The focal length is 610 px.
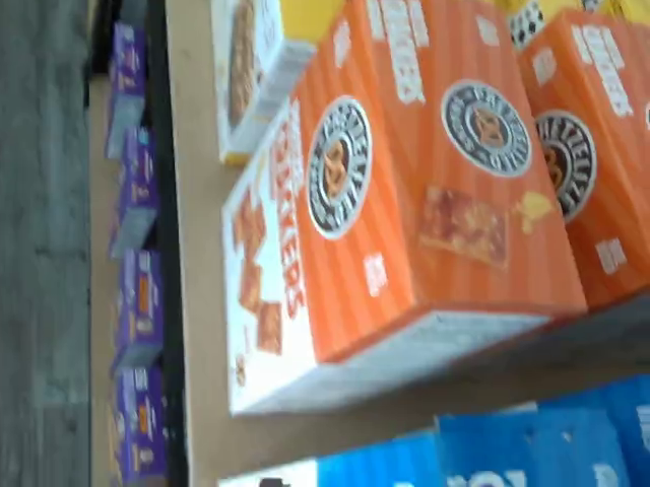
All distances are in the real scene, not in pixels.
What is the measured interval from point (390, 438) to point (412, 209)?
23.7 centimetres

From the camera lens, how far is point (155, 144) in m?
0.471

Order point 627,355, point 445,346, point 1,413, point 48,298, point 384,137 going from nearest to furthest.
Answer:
point 384,137 < point 445,346 < point 627,355 < point 1,413 < point 48,298

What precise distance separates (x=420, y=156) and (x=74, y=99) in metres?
1.164

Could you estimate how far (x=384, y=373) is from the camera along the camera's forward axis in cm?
27.8

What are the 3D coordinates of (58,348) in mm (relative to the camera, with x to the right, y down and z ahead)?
(-451, 154, 1010)

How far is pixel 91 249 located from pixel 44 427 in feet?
0.958

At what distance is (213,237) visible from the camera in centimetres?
40.2

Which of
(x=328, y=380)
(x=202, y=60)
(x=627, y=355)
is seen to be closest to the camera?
(x=328, y=380)

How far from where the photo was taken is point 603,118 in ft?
0.872

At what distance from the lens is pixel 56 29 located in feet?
4.127

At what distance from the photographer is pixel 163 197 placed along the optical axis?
0.451 m

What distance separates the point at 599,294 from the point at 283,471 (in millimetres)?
154

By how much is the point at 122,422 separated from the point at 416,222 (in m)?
0.681

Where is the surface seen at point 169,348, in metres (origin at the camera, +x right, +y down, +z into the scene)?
(-0.110, 0.063, 0.410)

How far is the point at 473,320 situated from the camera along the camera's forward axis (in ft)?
0.685

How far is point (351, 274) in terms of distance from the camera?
0.224 meters

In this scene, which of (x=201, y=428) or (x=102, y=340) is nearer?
(x=201, y=428)

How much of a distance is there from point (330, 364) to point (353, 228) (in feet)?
0.204

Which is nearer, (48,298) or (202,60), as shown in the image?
(202,60)

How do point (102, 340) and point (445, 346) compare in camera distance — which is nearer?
point (445, 346)

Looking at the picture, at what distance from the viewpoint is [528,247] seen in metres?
0.211

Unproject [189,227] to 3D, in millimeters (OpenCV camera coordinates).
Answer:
(-94, -17, 397)
